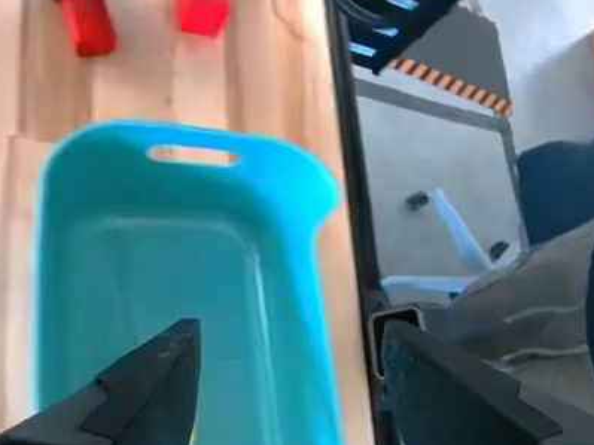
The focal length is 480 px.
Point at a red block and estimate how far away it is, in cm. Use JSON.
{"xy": [204, 23], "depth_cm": 32.9}
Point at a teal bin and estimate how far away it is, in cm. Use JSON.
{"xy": [174, 240], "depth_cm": 28.5}
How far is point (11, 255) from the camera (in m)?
0.246
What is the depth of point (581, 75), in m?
2.498
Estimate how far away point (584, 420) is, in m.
0.063
